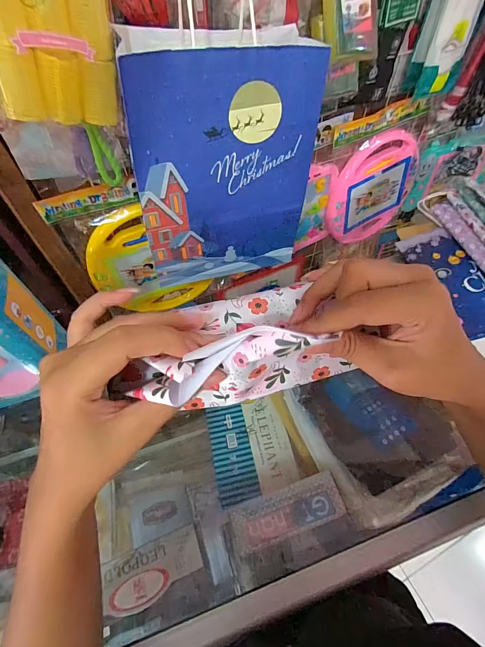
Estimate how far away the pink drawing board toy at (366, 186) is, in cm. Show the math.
Edges: (408, 131), (335, 240)
Actual size ≈ 34.3 cm
Size in the image = √((408 − 335)² + (240 − 131)²) = 131 px
Focal length ≈ 320 px
Distance = focal length × actual size ÷ size in the image = 320 × 34.3 ÷ 131 = 83.8 cm
